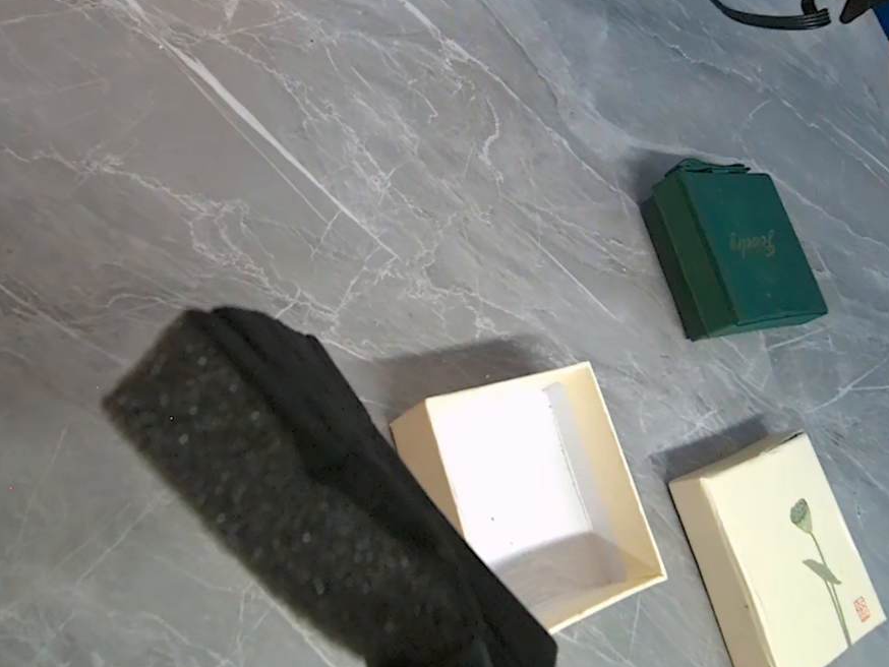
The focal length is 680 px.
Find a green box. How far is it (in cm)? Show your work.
Pixel: (735, 267)
Edge pixels: (696, 159), (759, 328)
Span in pixels = sqrt((759 - 696)^2 + (328 - 159)^2) = 180 px
Actual span: about 9.6 cm
Depth = focal length * actual span / span in pixels = 680 * 9.6 / 180 = 36.3 cm
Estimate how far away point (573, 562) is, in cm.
29.0
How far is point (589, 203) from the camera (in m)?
0.386
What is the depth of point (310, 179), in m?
0.306
